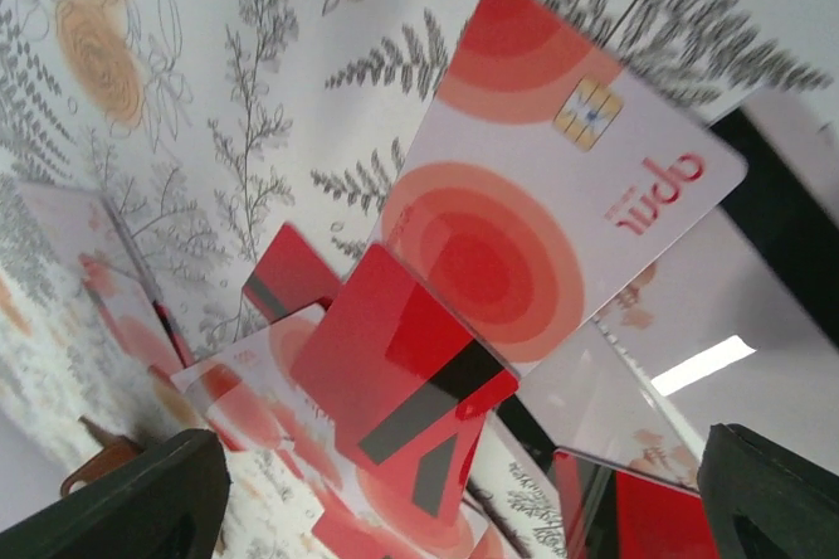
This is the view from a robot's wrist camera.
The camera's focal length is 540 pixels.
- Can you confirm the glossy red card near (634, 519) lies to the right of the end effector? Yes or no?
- yes
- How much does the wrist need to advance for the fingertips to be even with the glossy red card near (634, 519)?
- about 1.2 inches
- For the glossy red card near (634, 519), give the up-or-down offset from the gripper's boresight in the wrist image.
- down by 2.1 inches
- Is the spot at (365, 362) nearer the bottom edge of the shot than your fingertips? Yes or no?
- no
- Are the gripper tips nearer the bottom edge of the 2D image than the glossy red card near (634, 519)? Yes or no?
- no
